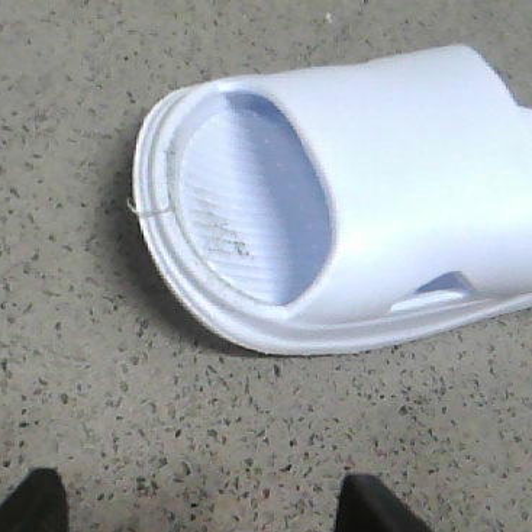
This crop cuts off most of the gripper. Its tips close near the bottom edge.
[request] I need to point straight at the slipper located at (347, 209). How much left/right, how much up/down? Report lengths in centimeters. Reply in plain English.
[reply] 4.0 centimetres to the right and 3.2 centimetres up, then it's aligned.
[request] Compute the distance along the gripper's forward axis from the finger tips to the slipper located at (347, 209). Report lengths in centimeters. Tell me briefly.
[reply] 9.5 centimetres in the pointing direction.
